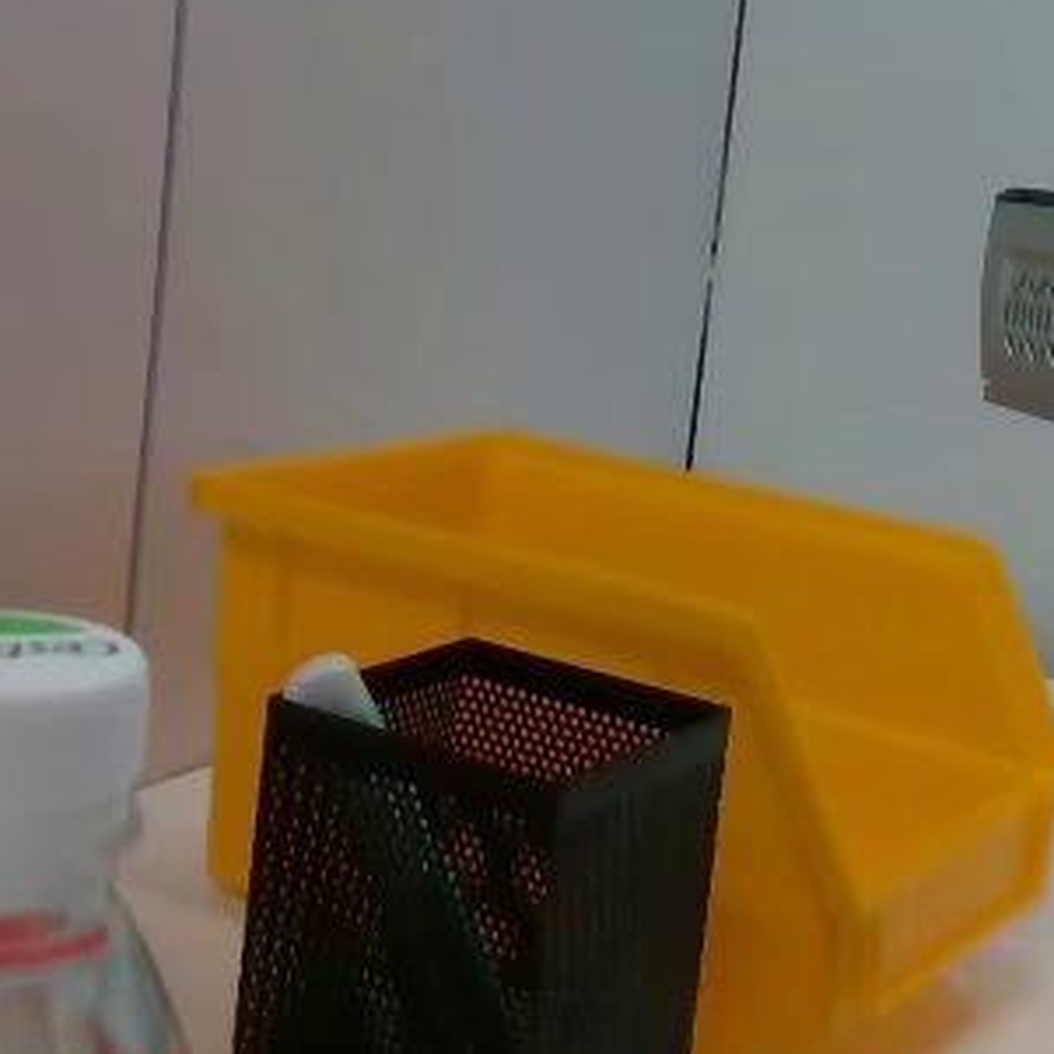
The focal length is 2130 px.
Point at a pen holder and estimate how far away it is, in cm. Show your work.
Pixel: (484, 873)
Edge pixels: (252, 887), (702, 933)
Size in pixels = sqrt((702 - 252)^2 + (933 - 887)^2) = 452 px
True size ≈ 9.6 cm
Depth = focal length * true size / size in pixels = 2130 * 9.6 / 452 = 45.2 cm
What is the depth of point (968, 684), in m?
0.616
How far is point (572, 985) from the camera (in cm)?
42.0
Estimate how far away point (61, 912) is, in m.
0.216
